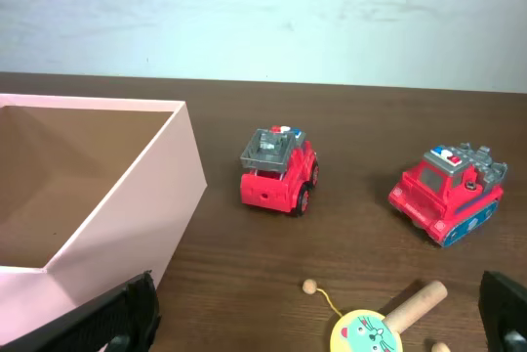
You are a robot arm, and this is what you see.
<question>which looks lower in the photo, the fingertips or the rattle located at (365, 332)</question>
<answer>the rattle located at (365, 332)</answer>
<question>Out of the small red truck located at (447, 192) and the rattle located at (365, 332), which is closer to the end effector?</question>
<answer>the rattle</answer>
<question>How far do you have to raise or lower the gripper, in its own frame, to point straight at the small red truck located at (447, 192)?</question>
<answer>down by 5.3 cm</answer>
